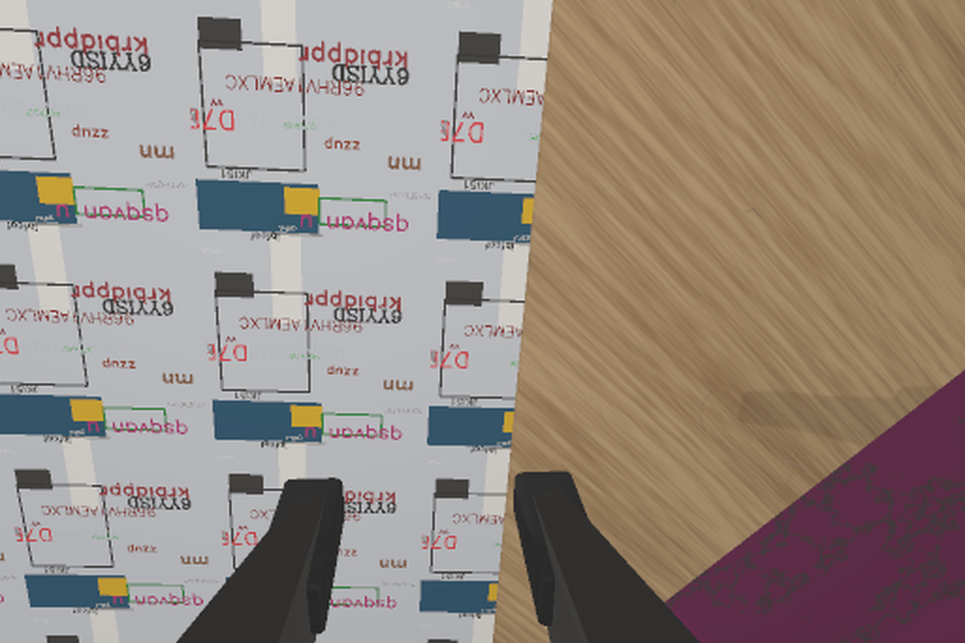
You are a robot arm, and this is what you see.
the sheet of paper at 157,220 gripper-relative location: 7.3 cm to the left, 4.0 cm up, 7.0 cm forward
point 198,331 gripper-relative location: 6.6 cm to the left, 0.8 cm up, 6.9 cm forward
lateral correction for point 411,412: 0.5 cm to the left
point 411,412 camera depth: 19.2 cm
